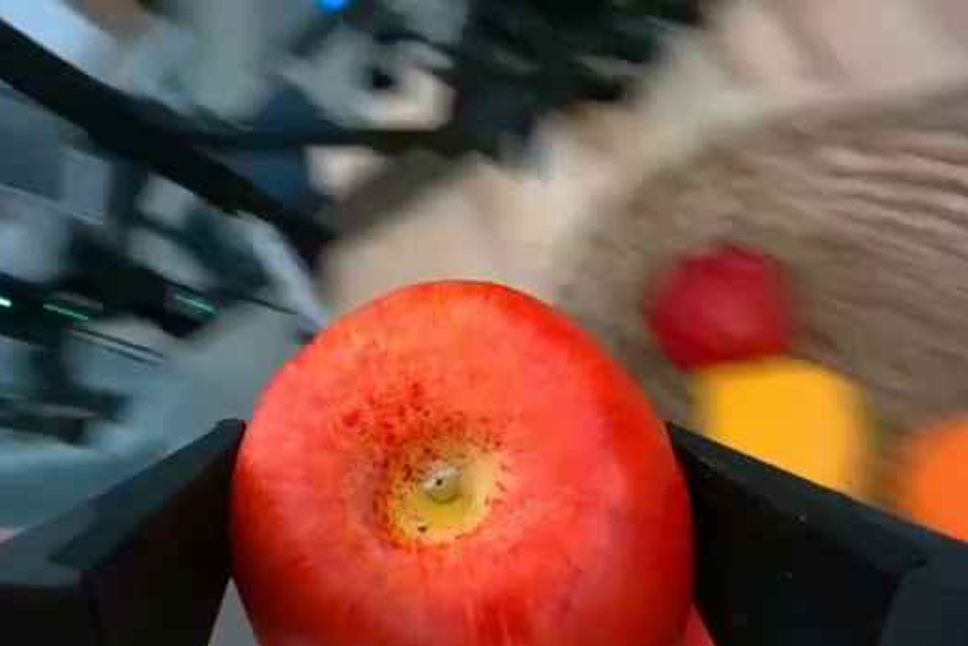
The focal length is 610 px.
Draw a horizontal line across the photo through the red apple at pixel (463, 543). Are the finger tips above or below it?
above

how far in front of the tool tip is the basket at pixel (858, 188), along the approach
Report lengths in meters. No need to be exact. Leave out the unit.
0.22

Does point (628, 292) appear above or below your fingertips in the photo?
above

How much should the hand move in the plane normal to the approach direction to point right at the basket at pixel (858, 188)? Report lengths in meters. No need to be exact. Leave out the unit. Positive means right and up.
(+0.23, +0.02)

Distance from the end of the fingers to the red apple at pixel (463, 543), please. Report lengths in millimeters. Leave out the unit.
33

